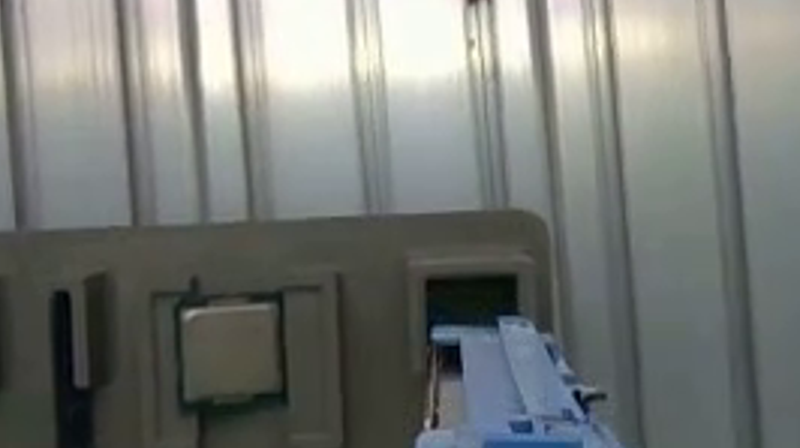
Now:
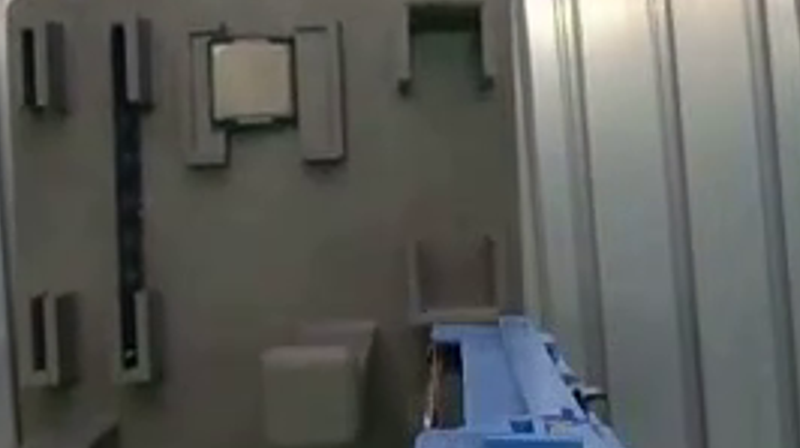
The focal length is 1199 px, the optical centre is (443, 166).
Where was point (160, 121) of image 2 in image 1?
[117, 402]
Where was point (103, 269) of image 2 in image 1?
out of view
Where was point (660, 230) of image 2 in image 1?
out of view
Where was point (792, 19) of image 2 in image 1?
out of view
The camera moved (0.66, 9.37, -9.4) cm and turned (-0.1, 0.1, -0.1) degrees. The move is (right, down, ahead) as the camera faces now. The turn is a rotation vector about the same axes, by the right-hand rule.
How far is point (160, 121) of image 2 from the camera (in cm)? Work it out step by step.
In image 1: (117, 402)
Lens distortion: small
Without the rotation = (117, 402) rotated by (0.1, -0.1, 0.1) degrees = (114, 399)
Shift in y = 399 - 121 = 278 px
Pixels from centre = 399 - 166 = 233 px
Depth = (focal length * move down - pixels from centre * move ahead) / shift = (1199 * 9.37 - 233 * (-9.4)) / 278 = (11234.63 - (-2190.2)) / 278 = 13424.83 / 278 = 48.3 cm
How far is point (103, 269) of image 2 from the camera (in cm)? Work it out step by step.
In image 1: out of view, so can't triangulate
Depth by eye ~ 48.7 cm
